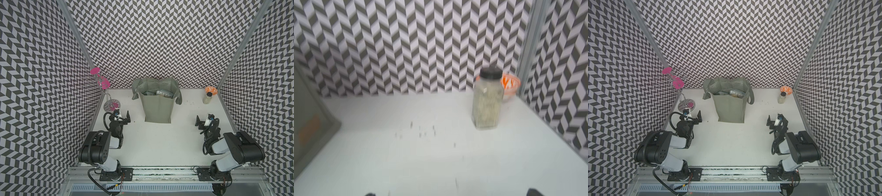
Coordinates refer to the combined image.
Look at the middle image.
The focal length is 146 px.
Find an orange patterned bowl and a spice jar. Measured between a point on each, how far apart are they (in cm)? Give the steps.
Orange patterned bowl: at (511, 83), depth ≈ 42.1 cm
Spice jar: at (486, 102), depth ≈ 29.8 cm
Gap in the image plane ≈ 12.8 cm
Depth gap = 42.1 - 29.8 = 12.3 cm
Distance = √(gap in the image plane² + depth gap²) = √(12.8² + 12.3²) = 17.8 cm
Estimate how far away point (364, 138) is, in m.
0.309
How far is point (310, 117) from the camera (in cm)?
26.7
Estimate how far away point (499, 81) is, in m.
0.286
